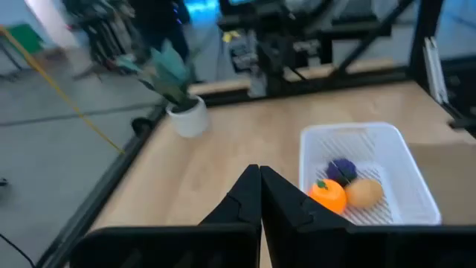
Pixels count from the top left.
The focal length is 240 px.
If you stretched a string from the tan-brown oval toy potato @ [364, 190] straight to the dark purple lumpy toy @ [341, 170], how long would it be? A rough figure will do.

5 cm.

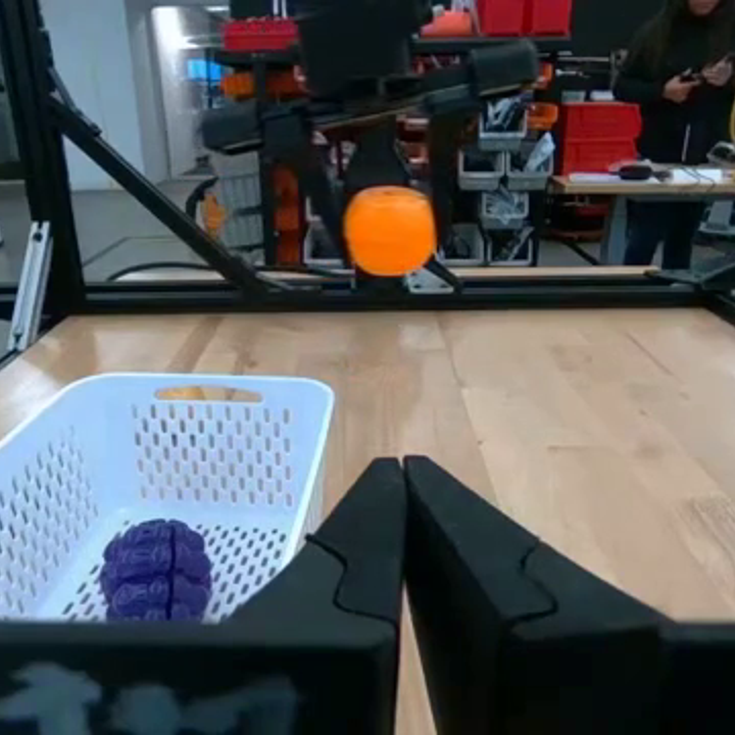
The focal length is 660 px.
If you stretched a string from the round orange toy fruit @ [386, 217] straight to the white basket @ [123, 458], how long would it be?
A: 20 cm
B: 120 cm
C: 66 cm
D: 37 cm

A

